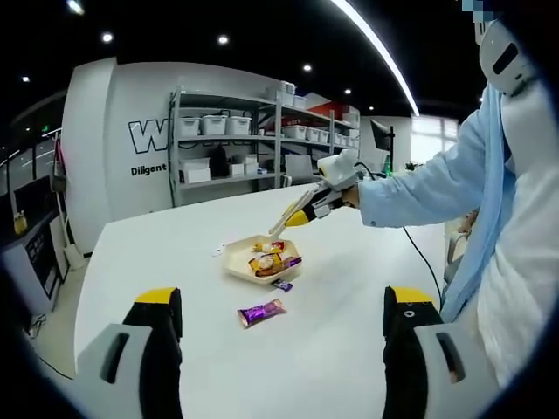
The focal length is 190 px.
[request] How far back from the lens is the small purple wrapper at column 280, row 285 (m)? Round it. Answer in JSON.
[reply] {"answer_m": 0.40}
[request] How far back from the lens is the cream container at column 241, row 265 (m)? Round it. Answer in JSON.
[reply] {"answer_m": 0.47}
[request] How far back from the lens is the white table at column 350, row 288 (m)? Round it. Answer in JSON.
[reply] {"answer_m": 0.39}
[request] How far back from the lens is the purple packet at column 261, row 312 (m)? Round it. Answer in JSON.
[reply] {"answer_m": 0.31}
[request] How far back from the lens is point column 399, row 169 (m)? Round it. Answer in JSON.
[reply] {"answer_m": 3.54}
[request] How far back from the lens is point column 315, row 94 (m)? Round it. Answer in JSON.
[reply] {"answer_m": 4.04}
